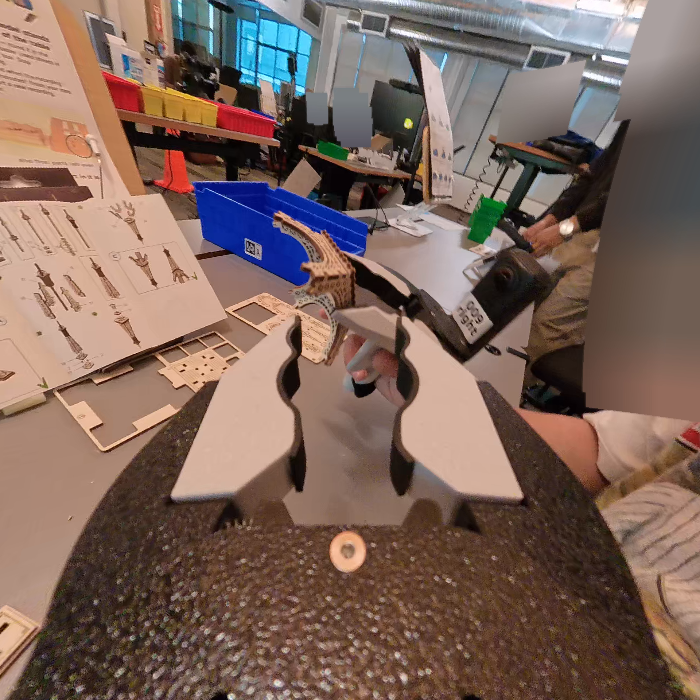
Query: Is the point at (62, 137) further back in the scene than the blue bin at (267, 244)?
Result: no
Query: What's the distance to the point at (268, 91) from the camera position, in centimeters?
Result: Roughly 482.6cm.
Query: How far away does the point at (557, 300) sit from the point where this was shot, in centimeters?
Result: 102.1cm from the camera.
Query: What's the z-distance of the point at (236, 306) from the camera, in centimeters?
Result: It's roughly 44.5cm from the lens.
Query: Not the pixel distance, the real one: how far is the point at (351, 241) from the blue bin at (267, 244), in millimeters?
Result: That's roughly 211mm.
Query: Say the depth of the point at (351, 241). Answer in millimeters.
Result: Approximately 670mm.
